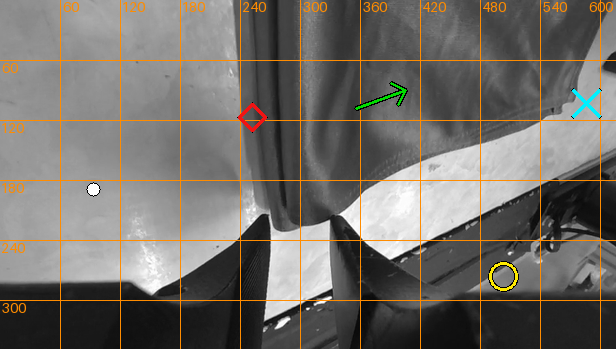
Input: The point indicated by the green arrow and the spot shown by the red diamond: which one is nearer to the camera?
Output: the spot shown by the red diamond
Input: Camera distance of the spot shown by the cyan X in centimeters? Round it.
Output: 31 cm
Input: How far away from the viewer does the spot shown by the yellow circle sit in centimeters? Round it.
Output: 44 cm
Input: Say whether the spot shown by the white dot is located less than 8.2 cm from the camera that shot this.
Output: no
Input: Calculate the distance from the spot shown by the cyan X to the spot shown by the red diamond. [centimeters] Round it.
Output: 32 cm
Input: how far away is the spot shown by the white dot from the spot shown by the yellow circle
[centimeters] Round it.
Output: 47 cm
